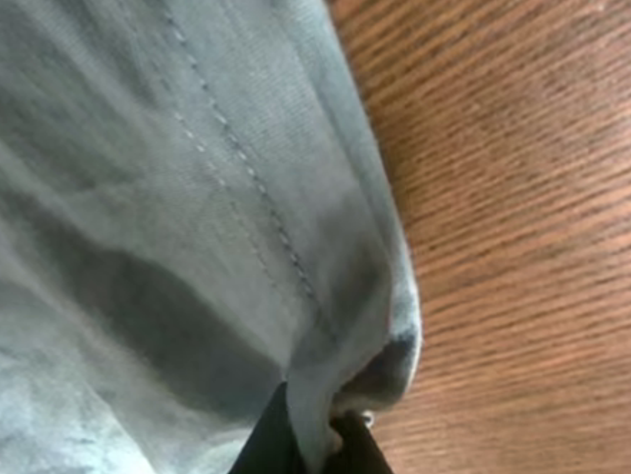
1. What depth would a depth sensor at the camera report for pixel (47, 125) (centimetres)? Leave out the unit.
8.0
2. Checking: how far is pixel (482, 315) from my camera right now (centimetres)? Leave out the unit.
8.1
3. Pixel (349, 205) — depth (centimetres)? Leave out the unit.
7.4
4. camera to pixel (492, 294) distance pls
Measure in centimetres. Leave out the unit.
7.9
